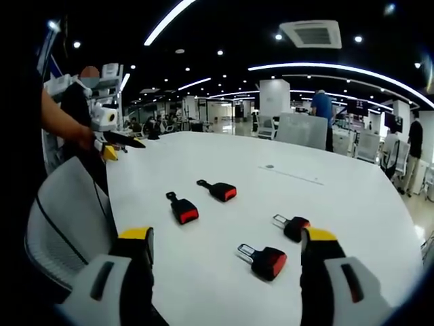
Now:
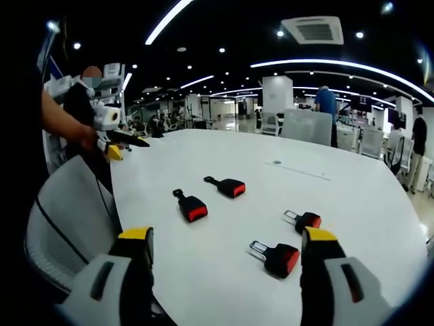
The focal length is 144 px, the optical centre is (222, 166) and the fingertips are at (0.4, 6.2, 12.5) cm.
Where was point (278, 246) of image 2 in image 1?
[265, 250]
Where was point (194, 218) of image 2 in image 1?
[186, 220]
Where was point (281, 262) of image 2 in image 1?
[268, 265]
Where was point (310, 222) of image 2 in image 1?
[299, 226]
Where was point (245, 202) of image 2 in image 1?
[235, 205]
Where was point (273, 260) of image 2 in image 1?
[260, 263]
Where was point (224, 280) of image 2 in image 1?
[213, 281]
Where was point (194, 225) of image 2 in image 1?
[186, 227]
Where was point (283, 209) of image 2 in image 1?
[272, 213]
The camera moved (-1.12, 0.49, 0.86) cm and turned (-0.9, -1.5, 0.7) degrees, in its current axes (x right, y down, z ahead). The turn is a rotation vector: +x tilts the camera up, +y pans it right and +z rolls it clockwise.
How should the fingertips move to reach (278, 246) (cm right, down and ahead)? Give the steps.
Match in image 1: (265, 250)
Lens distortion: too large to triangulate
Estimated depth ≈ 18.8 cm
Right of the camera ≈ 8.8 cm
Down from the camera ≈ 12.6 cm
Offset = (right, down, depth) − fingertips = (8.8, 12.6, 18.8) − (0.4, 6.2, 12.5) = (8.4, 6.4, 6.3) cm
Between the fingers? no
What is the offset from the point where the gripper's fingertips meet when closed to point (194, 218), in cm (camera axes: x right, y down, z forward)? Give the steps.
Match in image 1: (186, 220)
Lens distortion: small
Corrected for the turn = (186, 220) rotated by (0.9, 1.5, -0.7) degrees = (191, 218)
Parallax in x = 191 − 194 = -3 px, too small to triangulate
Estimated depth ≈ 29.3 cm
Right of the camera ≈ -5.9 cm
Down from the camera ≈ 11.2 cm
Offset = (right, down, depth) − fingertips = (-5.9, 11.2, 29.3) − (0.4, 6.2, 12.5) = (-6.3, 5.0, 16.8) cm
Between the fingers? no
